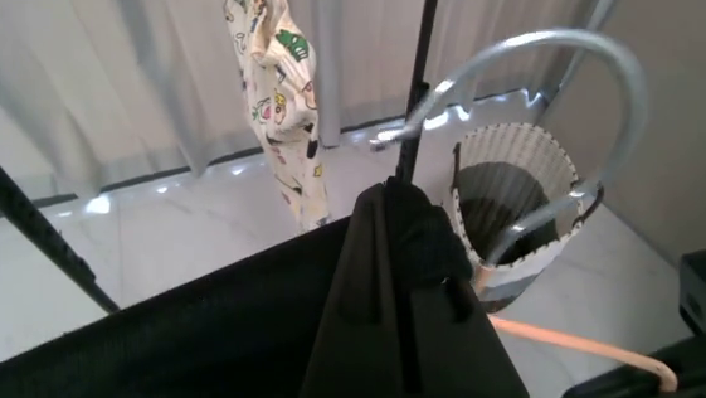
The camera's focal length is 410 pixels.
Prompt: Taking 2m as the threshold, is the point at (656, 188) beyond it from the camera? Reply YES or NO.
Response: NO

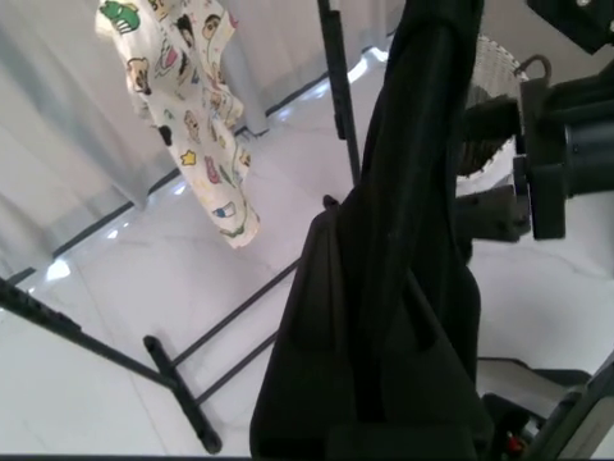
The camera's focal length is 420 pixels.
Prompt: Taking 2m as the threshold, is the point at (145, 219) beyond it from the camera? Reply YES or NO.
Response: NO

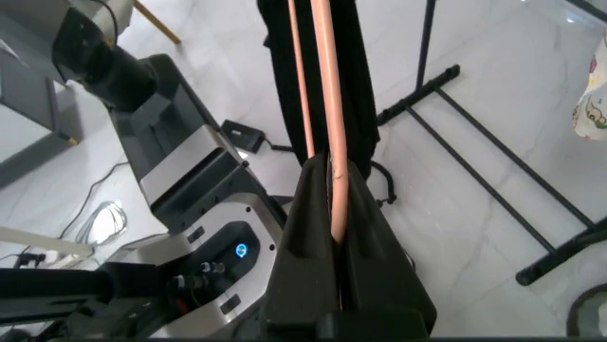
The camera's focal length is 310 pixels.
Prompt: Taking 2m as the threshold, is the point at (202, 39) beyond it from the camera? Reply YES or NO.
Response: NO

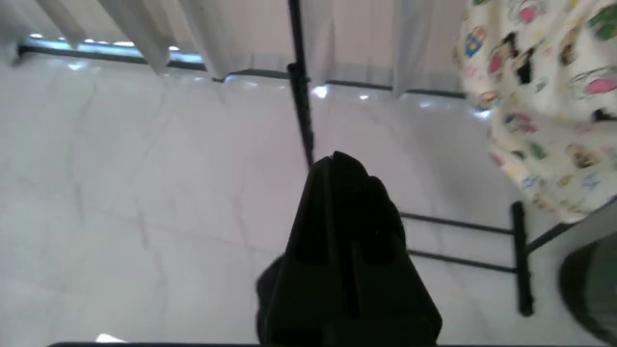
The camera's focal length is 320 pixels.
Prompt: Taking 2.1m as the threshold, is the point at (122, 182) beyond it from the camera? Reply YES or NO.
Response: NO

